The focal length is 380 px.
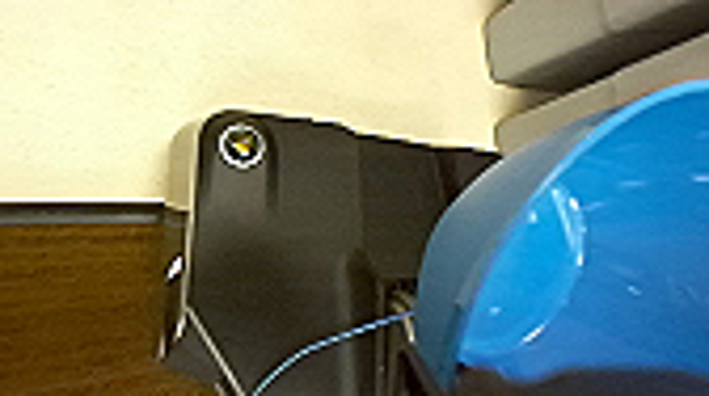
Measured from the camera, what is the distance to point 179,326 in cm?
42.1

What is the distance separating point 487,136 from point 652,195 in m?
0.92

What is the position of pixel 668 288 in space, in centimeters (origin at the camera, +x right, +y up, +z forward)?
(14.3, -4.1, 17.3)

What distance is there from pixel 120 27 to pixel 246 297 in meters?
0.62

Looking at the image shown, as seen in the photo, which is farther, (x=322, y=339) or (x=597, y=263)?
(x=322, y=339)

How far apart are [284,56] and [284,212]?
49.8 centimetres

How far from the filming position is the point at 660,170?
0.19 m

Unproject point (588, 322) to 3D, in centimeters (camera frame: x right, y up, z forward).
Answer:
(11.7, -6.2, 19.1)

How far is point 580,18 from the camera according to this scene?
2.978ft

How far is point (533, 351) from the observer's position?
0.21 meters

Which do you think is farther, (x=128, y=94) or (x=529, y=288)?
(x=128, y=94)

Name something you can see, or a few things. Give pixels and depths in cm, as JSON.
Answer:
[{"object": "blue bowl", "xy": [592, 254], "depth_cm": 18.5}]

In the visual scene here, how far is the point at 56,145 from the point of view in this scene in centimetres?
65.9

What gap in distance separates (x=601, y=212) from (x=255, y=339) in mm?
374

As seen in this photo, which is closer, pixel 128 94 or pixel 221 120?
pixel 221 120

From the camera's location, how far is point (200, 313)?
0.42 m

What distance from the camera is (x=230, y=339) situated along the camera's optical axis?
42.6cm

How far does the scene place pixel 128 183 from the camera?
67.8 cm
